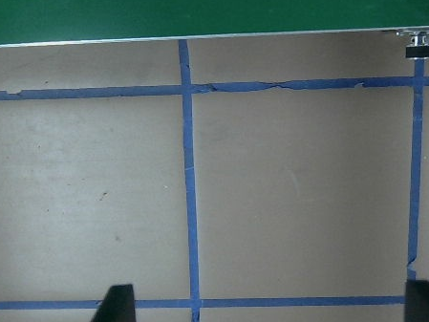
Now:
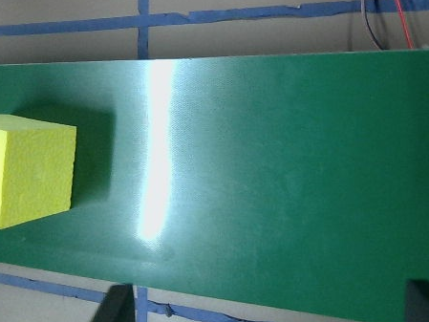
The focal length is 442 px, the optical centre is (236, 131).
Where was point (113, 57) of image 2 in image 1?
out of view
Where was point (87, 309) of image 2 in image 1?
[132, 103]
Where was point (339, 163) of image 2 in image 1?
out of view
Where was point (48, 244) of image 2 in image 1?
[130, 14]
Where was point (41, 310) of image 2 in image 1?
[84, 114]
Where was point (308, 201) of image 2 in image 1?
out of view
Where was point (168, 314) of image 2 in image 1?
[211, 90]
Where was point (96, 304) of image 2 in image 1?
[141, 97]
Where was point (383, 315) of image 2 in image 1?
[401, 19]
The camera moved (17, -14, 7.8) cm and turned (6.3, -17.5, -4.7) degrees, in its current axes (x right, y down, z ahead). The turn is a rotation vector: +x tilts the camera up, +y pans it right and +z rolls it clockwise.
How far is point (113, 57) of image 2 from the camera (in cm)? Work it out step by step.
In image 1: out of view, so can't triangulate
Depth ~ 37.6 cm
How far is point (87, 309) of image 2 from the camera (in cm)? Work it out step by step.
In image 1: (132, 103)
Lens distortion: small
With the camera's turn undone = (132, 103) rotated by (-6.3, 17.5, 4.7) degrees = (270, 149)
Shift in x = 270 - 87 = 183 px
Pixels from centre = 270 - 236 = 34 px
Depth = (focal length * move right - pixels from centre * move ahead) / shift = (442 * 17 - 34 * 7.8) / 183 = (7514 - 265.2) / 183 = 7248.8 / 183 = 39.6 cm
